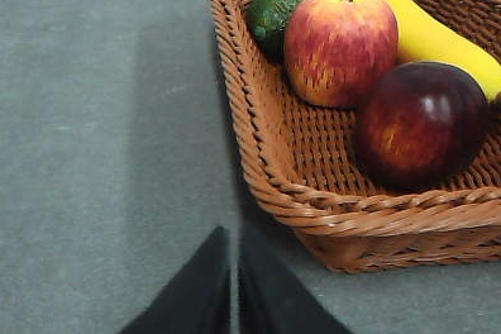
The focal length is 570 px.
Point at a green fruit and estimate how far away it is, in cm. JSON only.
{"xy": [278, 6], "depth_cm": 39.2}
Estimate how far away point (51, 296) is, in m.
0.256
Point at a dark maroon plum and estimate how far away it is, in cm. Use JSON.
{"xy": [421, 124], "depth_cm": 27.2}
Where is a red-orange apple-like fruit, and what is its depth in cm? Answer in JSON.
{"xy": [339, 47], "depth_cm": 32.9}
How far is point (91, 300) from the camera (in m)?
0.255
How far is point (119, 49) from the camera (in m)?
0.463
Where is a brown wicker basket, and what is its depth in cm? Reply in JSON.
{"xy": [415, 210], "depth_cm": 21.5}
